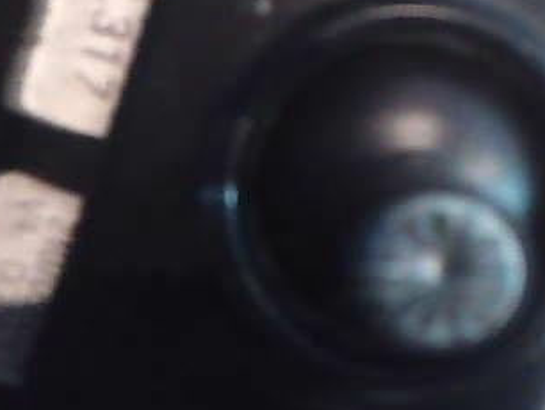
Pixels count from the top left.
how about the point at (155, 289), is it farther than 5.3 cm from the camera yep
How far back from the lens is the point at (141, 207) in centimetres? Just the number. 9.2
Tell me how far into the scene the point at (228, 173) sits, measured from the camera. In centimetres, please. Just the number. 8.9
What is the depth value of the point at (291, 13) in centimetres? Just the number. 8.4
